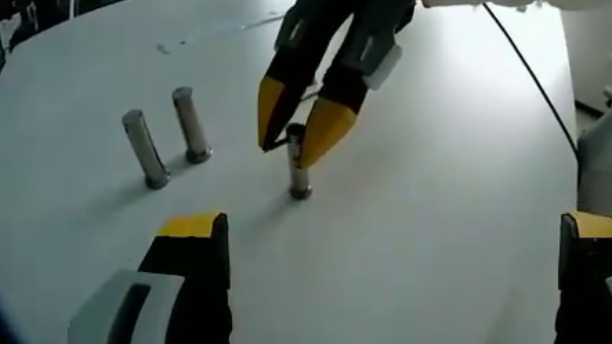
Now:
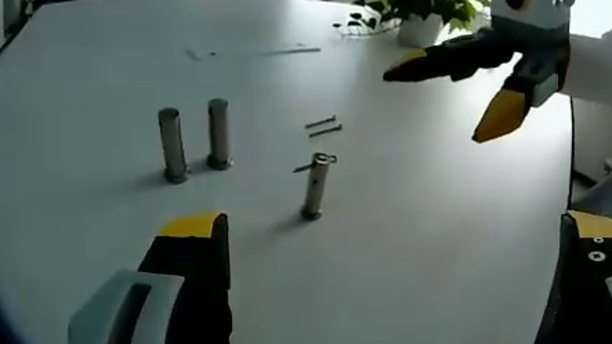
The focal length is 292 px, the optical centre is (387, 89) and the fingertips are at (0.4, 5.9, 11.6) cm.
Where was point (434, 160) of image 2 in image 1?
[425, 111]
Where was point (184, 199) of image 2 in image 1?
[167, 204]
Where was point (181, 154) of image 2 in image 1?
[155, 156]
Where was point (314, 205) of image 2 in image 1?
[302, 181]
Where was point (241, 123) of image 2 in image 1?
[216, 108]
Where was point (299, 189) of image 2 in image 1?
[283, 168]
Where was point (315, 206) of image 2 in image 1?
[304, 183]
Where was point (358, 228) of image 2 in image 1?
[353, 198]
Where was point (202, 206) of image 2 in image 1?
[191, 206]
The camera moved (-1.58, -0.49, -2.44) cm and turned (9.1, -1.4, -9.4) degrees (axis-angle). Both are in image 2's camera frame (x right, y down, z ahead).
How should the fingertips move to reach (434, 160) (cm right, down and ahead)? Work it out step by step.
In image 1: (425, 111)
Lens distortion: small
Without the rotation = (425, 111) rotated by (-9.1, 1.4, 9.4) degrees = (425, 165)
Disparity in x = 425 - 434 = -9 px, too small to triangulate
Depth by eye ~ 36.2 cm
Right of the camera ~ 6.0 cm
Down from the camera ~ 9.1 cm
From the fingertips = (right, down, depth) - fingertips = (6.0, 9.1, 36.2) - (0.4, 5.9, 11.6) = (5.6, 3.2, 24.6) cm
Would closing now pinch that exact spot? no
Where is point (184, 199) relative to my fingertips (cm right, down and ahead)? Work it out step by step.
In image 1: (167, 204)
Lens distortion: too large to triangulate
Depth by eye ~ 18.5 cm
Right of the camera ~ -16.8 cm
Down from the camera ~ 9.1 cm
From the fingertips = (right, down, depth) - fingertips = (-16.8, 9.1, 18.5) - (0.4, 5.9, 11.6) = (-17.2, 3.2, 6.9) cm
Would closing now pinch that exact spot? no
